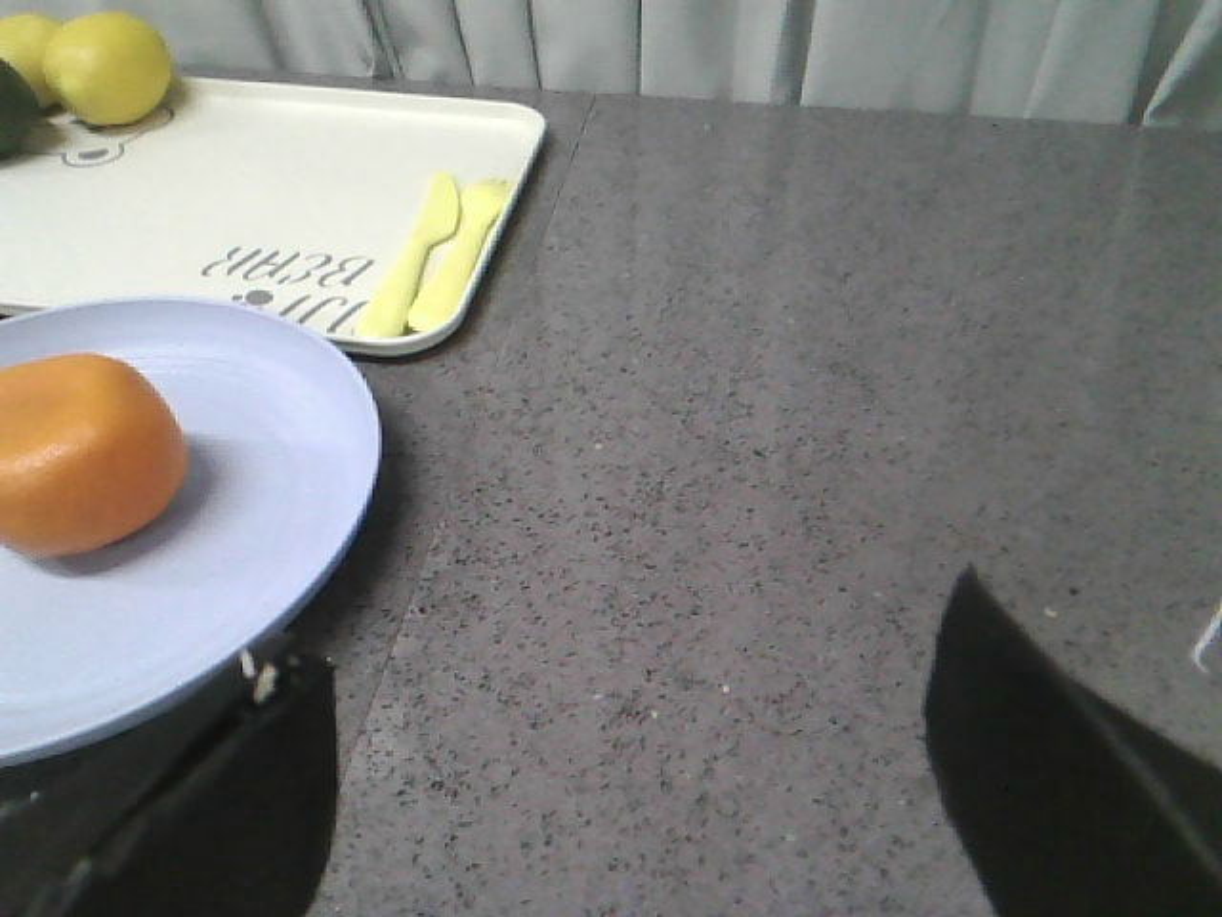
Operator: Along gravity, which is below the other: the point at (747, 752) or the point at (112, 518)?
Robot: The point at (747, 752)
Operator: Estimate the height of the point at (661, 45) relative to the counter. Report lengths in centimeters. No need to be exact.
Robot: 3 cm
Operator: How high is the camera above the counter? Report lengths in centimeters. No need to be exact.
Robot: 27 cm
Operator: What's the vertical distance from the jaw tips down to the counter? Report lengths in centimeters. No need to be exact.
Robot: 17 cm
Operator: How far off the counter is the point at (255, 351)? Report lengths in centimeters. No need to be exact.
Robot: 2 cm
